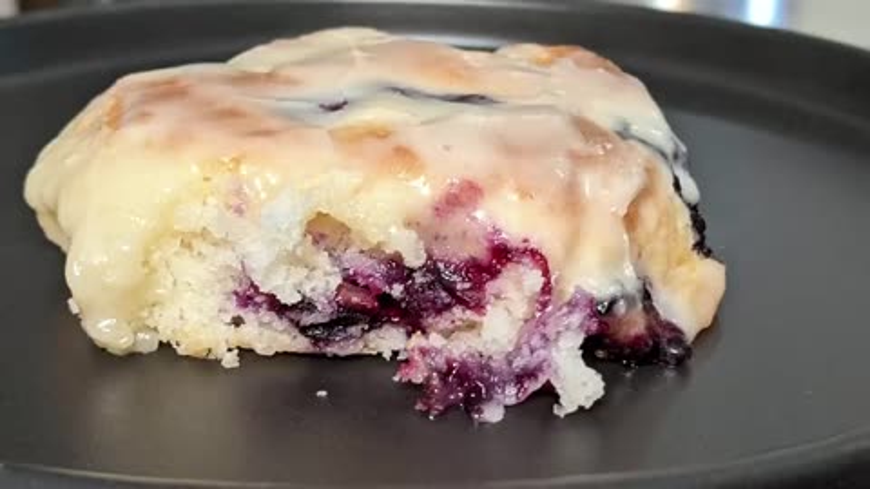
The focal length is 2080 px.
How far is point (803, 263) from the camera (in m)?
0.293
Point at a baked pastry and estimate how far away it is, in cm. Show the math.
Pixel: (385, 214)
Edges: (26, 187), (700, 236)
Size in pixels = √((700 - 26)² + (236 - 187)²) = 676 px
Actual size ≈ 8.8 cm
Depth = focal length × actual size / size in pixels = 2080 × 8.8 / 676 = 27.1 cm
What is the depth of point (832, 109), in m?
0.341
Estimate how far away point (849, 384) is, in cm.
26.3
